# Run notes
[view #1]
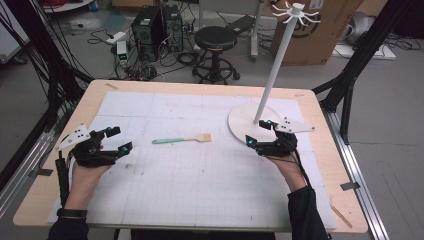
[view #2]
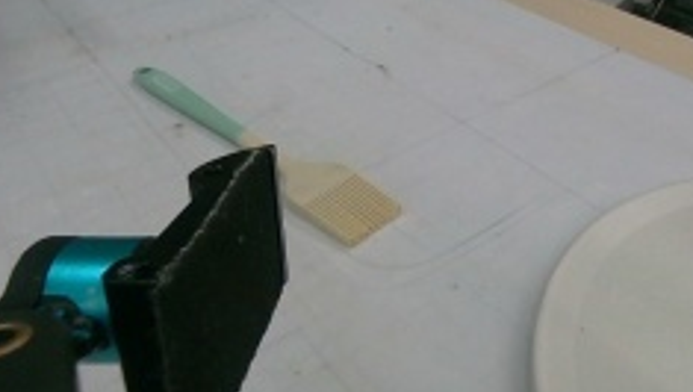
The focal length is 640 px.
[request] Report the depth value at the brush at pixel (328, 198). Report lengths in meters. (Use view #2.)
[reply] 0.279
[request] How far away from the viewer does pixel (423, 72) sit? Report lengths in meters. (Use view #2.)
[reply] 0.370
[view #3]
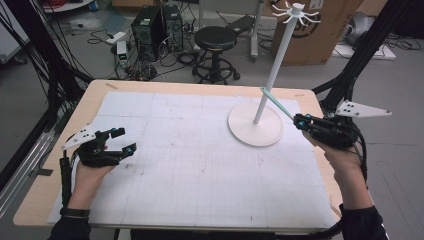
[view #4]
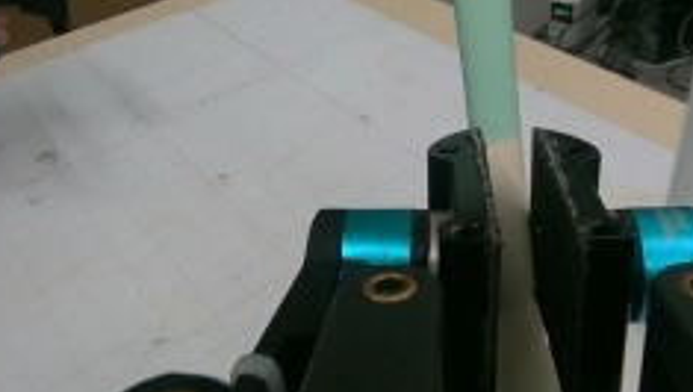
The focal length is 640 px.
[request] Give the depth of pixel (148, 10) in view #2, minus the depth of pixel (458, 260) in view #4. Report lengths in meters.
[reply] 0.404
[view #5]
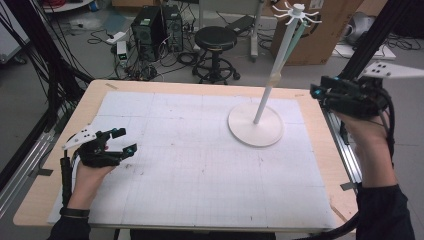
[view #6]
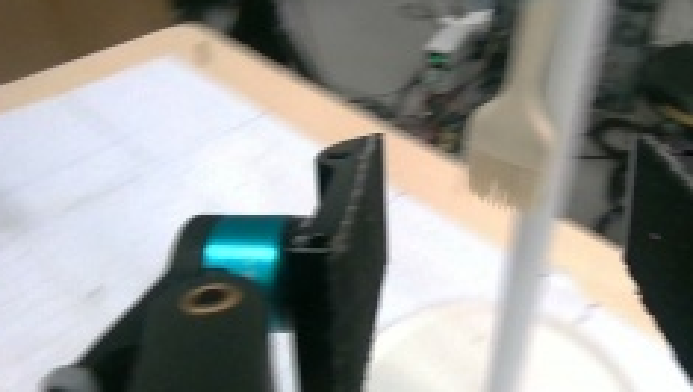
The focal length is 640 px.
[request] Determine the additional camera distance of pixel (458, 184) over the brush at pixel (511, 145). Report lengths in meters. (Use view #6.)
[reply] 0.365
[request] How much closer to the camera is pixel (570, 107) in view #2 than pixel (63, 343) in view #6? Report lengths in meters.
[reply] 0.164
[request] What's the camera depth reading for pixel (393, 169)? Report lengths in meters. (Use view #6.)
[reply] 0.622
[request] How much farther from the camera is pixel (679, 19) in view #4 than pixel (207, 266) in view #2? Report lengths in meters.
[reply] 1.523
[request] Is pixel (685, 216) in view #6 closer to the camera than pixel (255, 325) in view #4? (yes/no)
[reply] yes
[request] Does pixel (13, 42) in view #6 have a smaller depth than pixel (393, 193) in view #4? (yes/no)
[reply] no
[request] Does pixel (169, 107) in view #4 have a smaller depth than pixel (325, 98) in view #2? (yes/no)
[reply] no
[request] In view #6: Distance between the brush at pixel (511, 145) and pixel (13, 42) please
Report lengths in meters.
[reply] 2.076
